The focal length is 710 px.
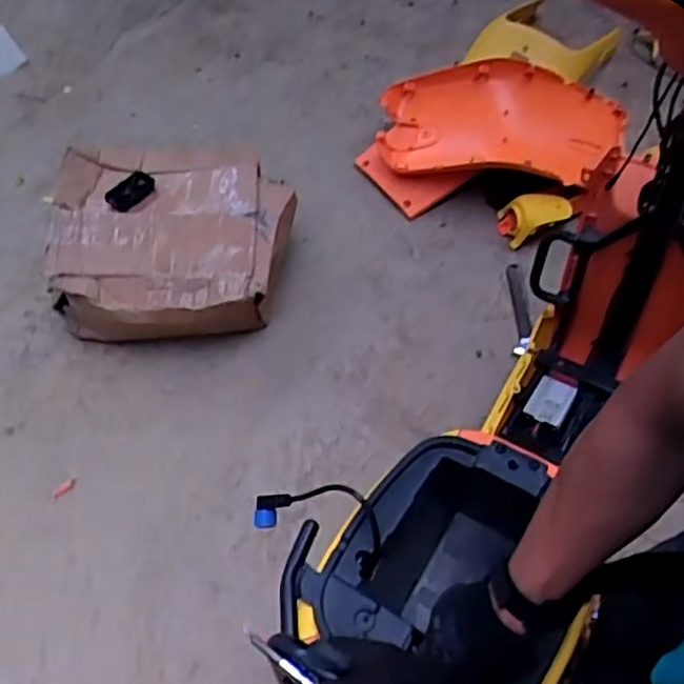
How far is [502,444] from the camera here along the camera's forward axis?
2.786 feet

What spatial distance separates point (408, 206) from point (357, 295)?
28.6 centimetres

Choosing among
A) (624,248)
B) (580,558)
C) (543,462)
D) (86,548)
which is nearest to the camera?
(580,558)

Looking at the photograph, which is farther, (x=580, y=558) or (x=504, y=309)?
(x=504, y=309)

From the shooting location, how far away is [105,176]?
154.1 cm

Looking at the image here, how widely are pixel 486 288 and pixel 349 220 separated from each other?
1.209 ft

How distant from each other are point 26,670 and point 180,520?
35.6 centimetres

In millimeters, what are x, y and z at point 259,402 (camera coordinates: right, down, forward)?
(-176, 129, 1514)

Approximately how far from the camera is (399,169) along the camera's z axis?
1785mm

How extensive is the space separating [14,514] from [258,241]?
2.381 ft

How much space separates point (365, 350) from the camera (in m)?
1.597

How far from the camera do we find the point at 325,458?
1.478m

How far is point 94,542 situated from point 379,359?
2.278 feet

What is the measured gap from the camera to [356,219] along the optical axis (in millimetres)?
1727

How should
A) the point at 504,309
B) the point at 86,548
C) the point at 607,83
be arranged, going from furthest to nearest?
1. the point at 607,83
2. the point at 504,309
3. the point at 86,548

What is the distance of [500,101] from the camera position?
1.788 metres

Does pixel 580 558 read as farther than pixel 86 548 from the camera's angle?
No

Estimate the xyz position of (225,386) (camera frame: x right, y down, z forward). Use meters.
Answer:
(-0.251, 0.096, 1.533)

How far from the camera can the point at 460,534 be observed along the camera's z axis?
1.053 m

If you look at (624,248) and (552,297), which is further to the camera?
(552,297)

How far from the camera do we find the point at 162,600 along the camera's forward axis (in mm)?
1293

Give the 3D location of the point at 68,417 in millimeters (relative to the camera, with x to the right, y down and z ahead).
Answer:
(-571, 157, 1487)

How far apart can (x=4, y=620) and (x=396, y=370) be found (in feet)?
2.950
